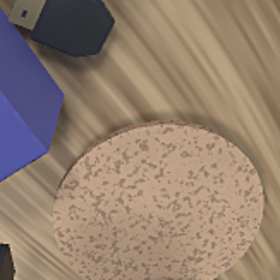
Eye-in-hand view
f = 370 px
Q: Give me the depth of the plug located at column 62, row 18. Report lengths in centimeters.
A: 10 cm
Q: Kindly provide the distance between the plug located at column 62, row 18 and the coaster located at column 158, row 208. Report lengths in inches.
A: 3 in
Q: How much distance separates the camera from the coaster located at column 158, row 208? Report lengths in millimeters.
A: 144 mm
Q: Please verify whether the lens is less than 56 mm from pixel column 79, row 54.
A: no
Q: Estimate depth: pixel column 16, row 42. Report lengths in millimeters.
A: 105 mm
